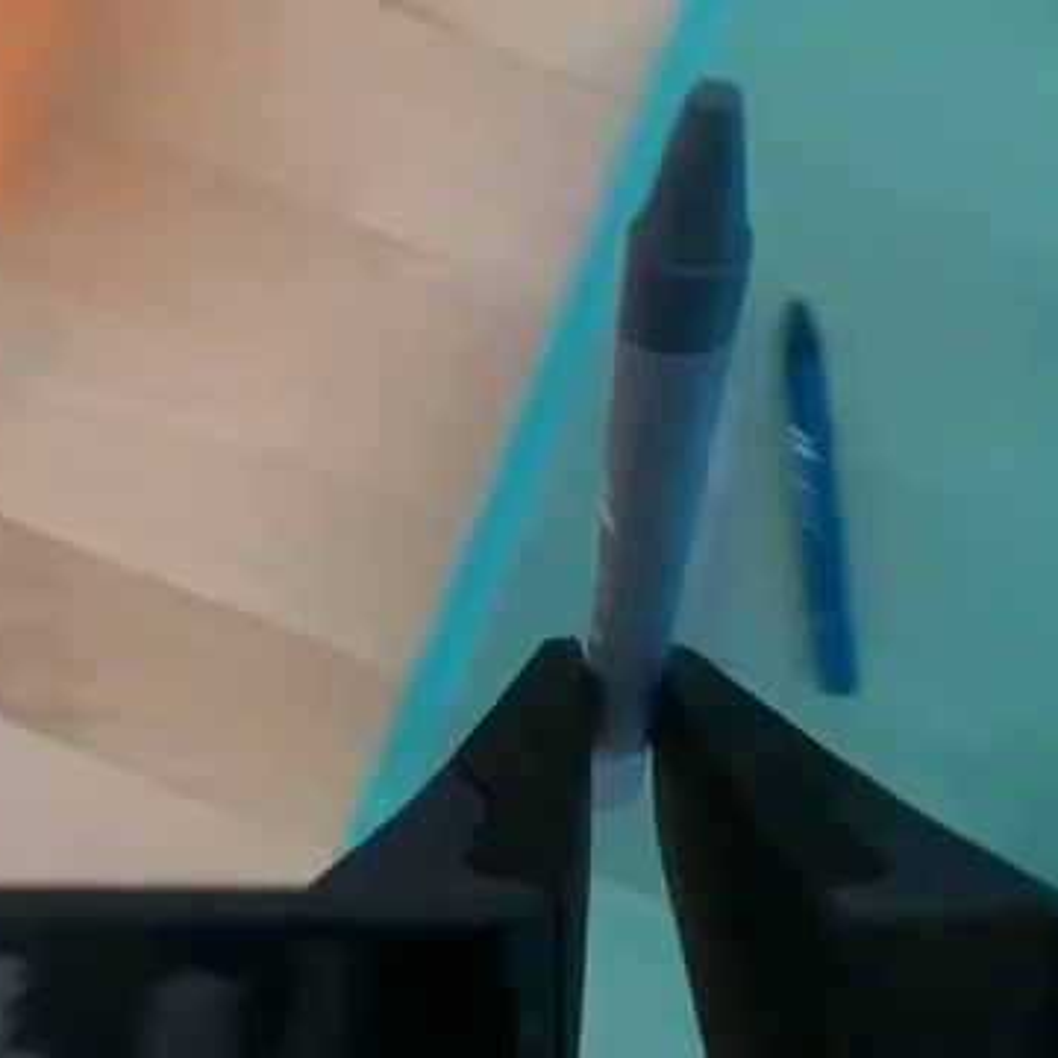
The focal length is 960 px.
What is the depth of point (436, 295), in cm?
22.5
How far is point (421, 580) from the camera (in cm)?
23.1
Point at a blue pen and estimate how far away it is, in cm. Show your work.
Pixel: (809, 424)
Endpoints: (796, 300), (837, 692)
Apparent size = sqrt((837 - 796)^2 + (692 - 300)^2) = 394 px
Physical size: about 9.1 cm
Depth = focal length * physical size / apparent size = 960 * 9.1 / 394 = 22.2 cm
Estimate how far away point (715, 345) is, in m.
0.074
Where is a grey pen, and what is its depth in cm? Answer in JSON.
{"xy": [686, 245], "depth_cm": 6.9}
